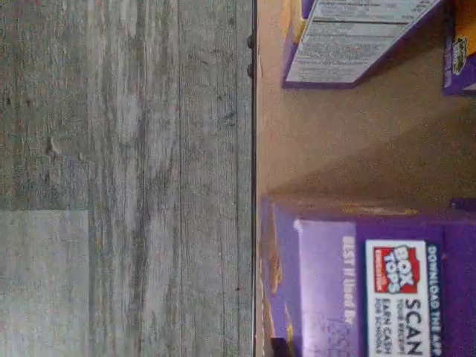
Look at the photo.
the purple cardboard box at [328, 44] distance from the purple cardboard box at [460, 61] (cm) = 12
